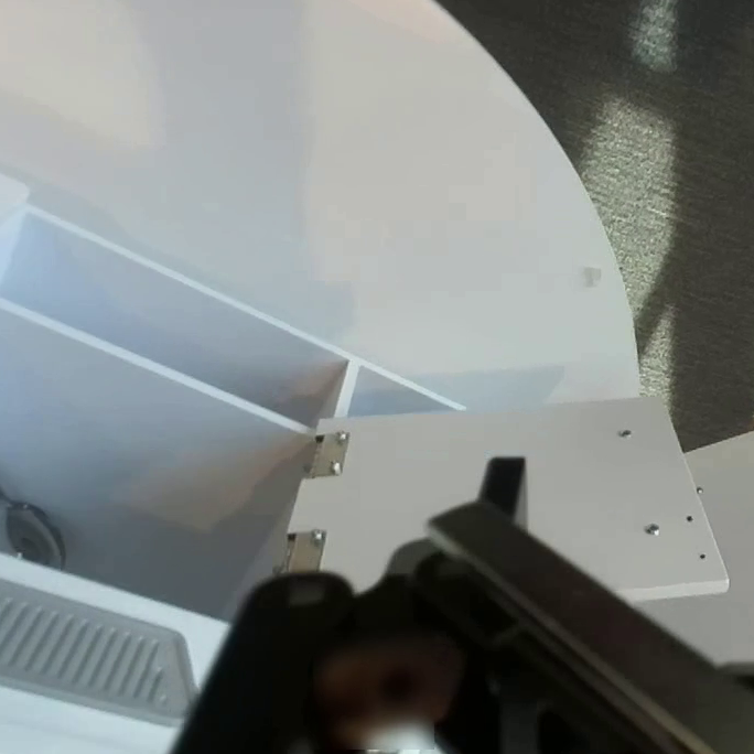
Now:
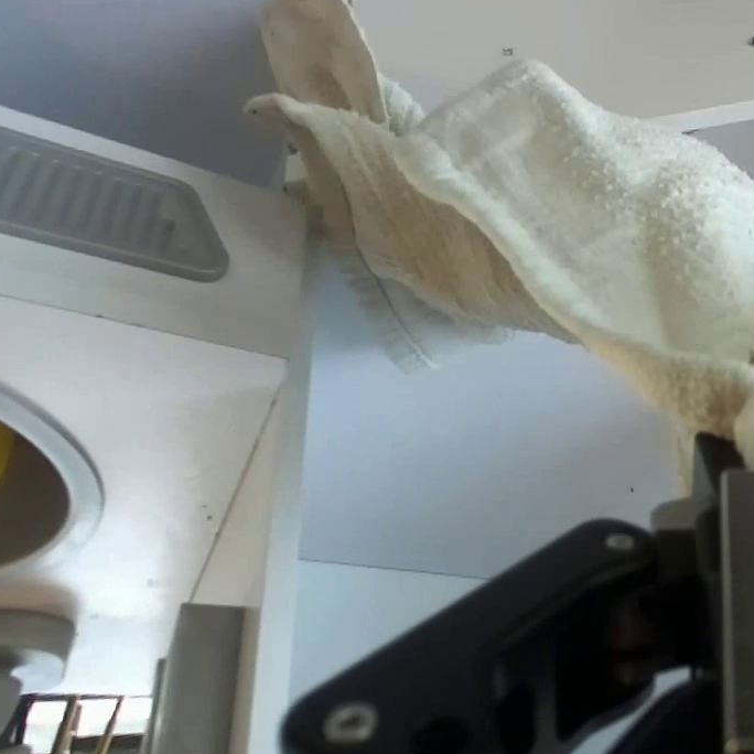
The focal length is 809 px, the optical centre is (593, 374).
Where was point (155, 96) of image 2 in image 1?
[171, 489]
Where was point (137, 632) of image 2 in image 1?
out of view
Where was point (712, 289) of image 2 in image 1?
out of view
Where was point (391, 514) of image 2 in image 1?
out of view
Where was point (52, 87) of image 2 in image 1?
[88, 479]
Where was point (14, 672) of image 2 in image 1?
out of view
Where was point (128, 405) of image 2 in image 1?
out of view
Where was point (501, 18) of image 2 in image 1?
[457, 477]
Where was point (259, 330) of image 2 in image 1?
out of view
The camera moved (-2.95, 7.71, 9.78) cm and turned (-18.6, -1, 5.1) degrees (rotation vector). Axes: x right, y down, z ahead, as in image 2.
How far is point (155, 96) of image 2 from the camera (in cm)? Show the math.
Match in image 1: (171, 489)
Lens distortion: small
Corrected for the turn = (171, 489) rotated by (18.6, 1, -5.1) degrees = (189, 261)
Parallax in y = 261 - 96 = 165 px
Pixels from centre = 261 - 374 = -113 px
Depth = (focal length · move down - pixels from centre · move ahead) / parallax = (809 · 7.71 - (-113) · 9.78) / 165 = (6237.39 - (-1105.14)) / 165 = 7342.53 / 165 = 44.5 cm
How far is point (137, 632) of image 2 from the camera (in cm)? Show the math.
Match in image 1: out of view, so can't triangulate
Depth by eye ≈ 39.6 cm
